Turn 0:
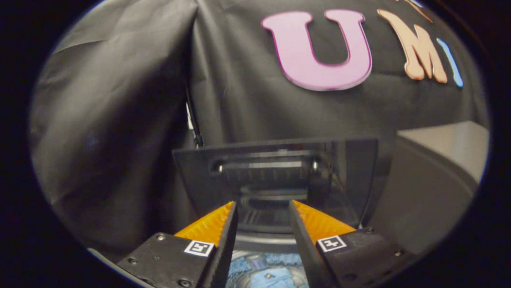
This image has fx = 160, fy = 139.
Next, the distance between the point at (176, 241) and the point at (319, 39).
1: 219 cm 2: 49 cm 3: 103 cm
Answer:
2
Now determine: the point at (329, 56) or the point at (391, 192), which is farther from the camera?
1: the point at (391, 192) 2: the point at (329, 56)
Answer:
2
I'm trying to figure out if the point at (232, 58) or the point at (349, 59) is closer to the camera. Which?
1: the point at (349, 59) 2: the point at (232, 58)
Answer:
1
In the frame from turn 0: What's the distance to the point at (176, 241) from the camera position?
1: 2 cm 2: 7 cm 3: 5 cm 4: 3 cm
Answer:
2
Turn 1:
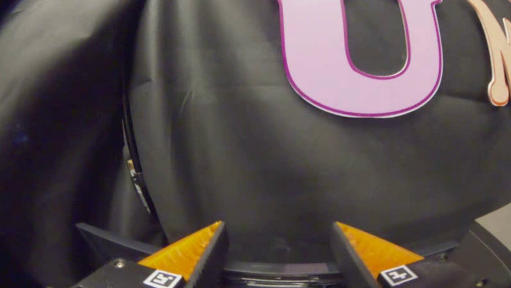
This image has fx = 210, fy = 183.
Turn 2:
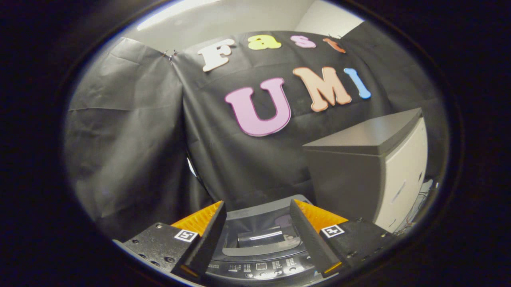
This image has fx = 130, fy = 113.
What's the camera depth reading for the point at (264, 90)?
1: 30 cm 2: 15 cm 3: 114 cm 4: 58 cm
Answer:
4
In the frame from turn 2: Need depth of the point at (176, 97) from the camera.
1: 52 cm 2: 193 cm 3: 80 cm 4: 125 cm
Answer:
1
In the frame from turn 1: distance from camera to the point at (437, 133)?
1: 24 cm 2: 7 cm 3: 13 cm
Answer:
1
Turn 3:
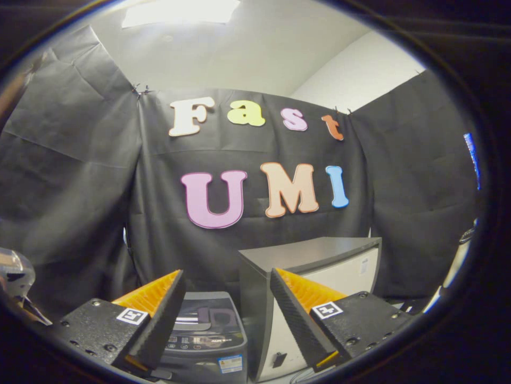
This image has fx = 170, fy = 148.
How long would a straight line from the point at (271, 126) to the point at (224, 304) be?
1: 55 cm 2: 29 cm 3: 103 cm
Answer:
3
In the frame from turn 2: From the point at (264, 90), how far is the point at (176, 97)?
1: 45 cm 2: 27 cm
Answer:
1
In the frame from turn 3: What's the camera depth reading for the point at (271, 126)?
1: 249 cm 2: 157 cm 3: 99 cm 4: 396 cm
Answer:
3
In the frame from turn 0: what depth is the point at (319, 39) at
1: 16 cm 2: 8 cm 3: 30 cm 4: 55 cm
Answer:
3
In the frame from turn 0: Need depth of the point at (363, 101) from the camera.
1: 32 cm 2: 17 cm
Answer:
1
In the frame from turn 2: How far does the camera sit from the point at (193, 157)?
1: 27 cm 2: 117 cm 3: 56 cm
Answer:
3
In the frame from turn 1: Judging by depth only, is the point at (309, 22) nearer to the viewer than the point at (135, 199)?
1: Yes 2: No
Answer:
1
